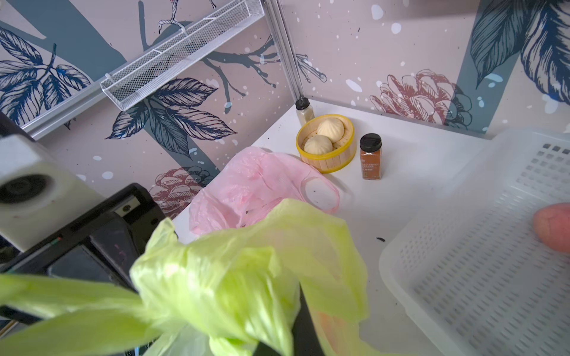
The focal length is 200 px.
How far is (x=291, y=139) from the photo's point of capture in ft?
2.275

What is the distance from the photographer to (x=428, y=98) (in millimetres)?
536

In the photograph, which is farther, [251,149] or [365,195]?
[251,149]

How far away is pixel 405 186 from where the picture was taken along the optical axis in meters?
0.454

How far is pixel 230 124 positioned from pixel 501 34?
722 millimetres

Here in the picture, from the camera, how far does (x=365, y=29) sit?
543mm

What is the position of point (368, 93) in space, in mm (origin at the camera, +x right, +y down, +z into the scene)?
(270, -252, 654)

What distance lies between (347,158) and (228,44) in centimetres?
50.8

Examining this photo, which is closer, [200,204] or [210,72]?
[200,204]

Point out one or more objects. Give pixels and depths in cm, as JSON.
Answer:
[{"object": "basket", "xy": [478, 262], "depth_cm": 32.8}]

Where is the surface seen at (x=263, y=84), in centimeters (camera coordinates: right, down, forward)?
(-8.7, -33.2, 77.5)

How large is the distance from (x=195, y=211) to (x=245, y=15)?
55.0 cm

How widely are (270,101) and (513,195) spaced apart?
737mm

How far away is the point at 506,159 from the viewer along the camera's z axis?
0.351 metres

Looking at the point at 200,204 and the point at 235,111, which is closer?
the point at 200,204

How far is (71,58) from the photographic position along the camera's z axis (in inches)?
17.50

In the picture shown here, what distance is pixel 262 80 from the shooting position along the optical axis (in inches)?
30.21

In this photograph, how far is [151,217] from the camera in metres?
0.186
